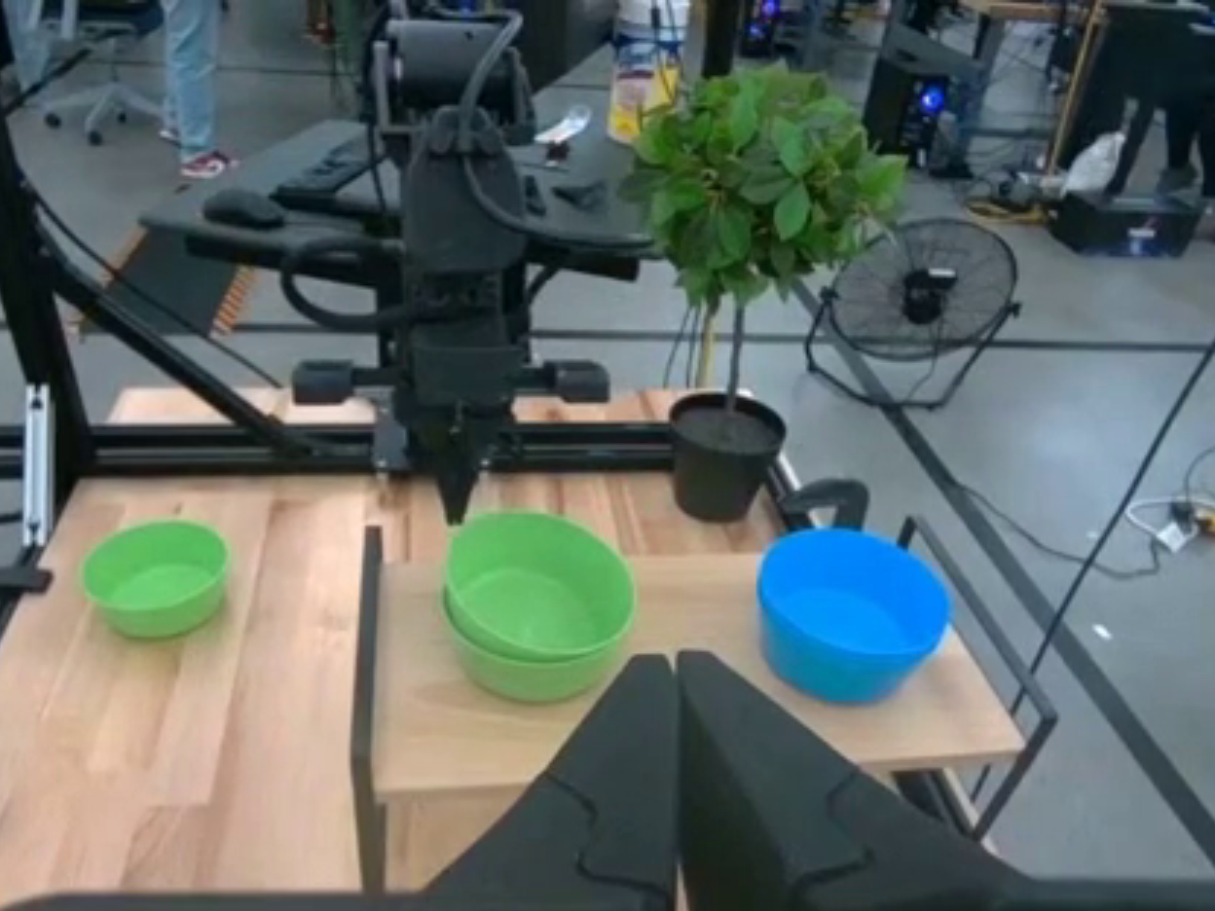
* **the blue mini bowl at 851,608 width (real):** 11.8 centimeters
